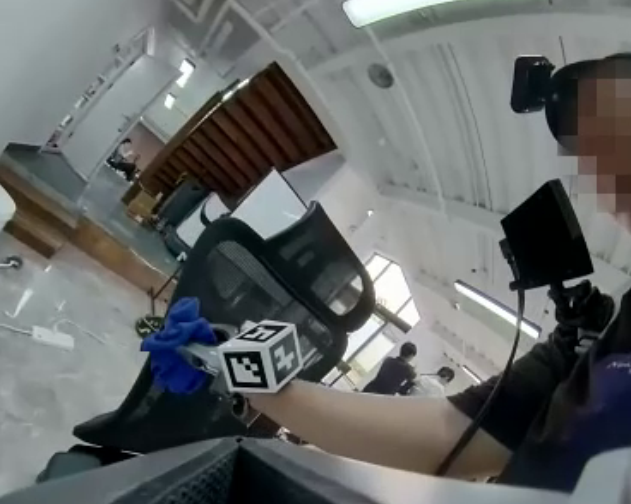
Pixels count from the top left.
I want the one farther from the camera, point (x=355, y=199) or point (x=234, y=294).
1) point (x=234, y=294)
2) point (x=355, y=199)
2
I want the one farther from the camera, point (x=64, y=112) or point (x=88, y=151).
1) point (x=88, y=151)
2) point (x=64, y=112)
1
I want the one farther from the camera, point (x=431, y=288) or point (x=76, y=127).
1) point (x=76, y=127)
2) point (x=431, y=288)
2
